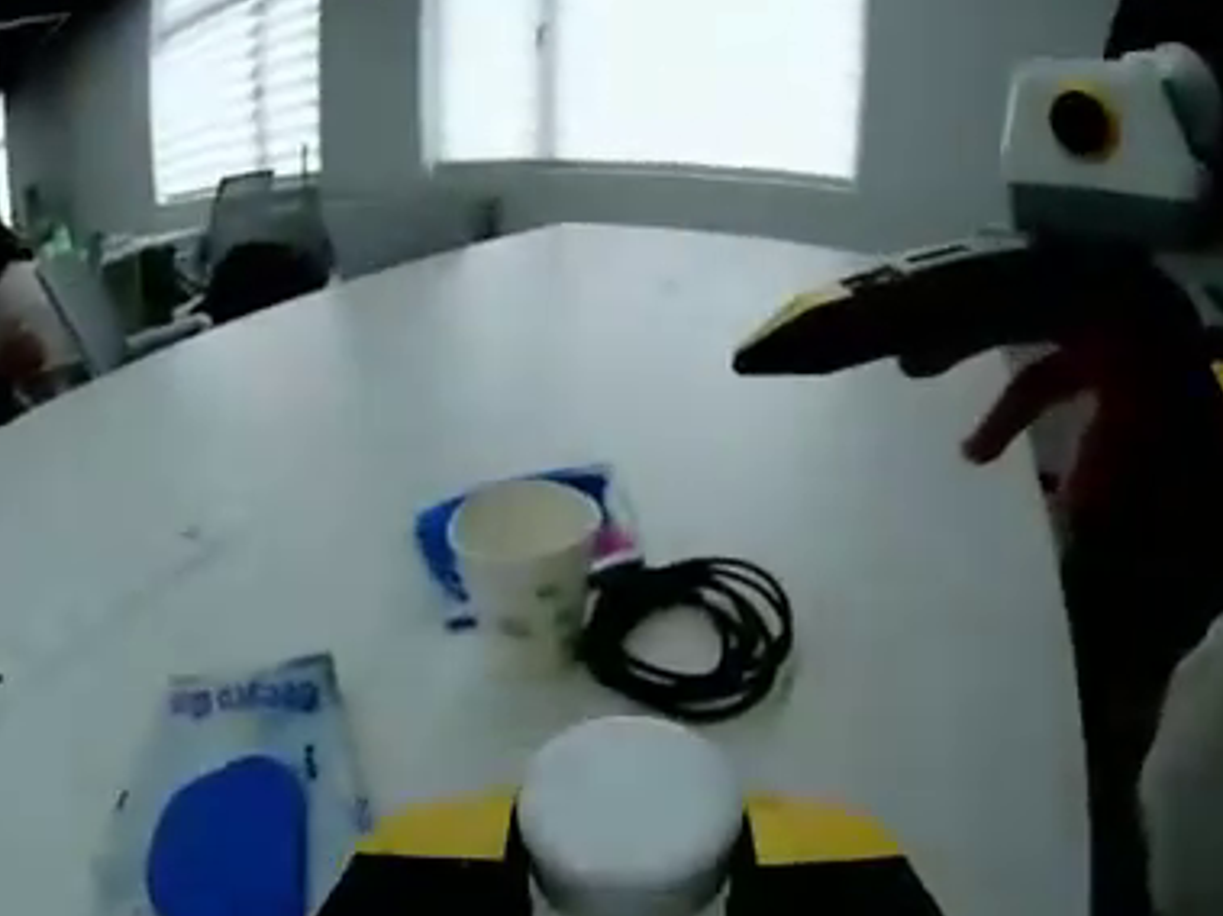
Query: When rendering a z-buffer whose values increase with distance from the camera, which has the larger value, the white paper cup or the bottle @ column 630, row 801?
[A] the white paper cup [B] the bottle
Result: [A]
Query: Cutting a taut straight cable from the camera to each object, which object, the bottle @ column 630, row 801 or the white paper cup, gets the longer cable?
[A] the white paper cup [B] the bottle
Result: [A]
